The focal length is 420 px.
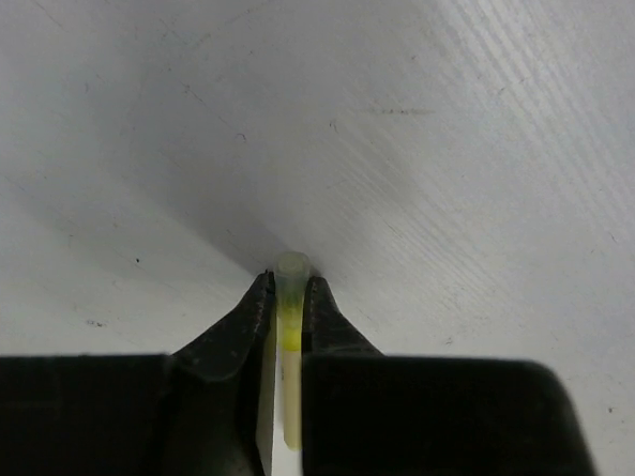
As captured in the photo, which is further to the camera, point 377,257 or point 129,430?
point 377,257

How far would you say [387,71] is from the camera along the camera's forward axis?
0.105m

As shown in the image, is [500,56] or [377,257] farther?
[377,257]

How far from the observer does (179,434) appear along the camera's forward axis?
4.8 centimetres

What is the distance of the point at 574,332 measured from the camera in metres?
0.157

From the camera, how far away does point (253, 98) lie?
0.111 meters

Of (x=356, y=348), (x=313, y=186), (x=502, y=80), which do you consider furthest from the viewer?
(x=313, y=186)

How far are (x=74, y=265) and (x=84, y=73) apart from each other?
0.074 meters

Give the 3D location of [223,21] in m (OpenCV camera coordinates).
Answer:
(-0.023, -0.052, 0.100)

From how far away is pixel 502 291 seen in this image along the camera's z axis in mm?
147

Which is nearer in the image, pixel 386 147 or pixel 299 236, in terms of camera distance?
pixel 386 147

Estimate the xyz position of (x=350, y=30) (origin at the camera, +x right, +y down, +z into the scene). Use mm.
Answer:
(8, -49, 99)

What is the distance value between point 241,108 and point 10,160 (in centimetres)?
7.6

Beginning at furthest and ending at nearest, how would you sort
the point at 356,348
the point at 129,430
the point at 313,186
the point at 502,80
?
the point at 313,186
the point at 502,80
the point at 356,348
the point at 129,430

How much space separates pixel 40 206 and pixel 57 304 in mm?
48

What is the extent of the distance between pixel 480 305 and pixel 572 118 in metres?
0.070

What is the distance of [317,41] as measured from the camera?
101mm

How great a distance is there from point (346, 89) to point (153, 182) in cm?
6.5

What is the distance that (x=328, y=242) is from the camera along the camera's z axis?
0.454 feet

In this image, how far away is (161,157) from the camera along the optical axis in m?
0.123

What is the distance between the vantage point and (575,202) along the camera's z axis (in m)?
0.124

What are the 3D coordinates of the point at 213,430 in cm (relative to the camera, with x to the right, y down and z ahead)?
(-1.4, 2.6, 5.5)

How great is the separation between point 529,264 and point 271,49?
0.105m
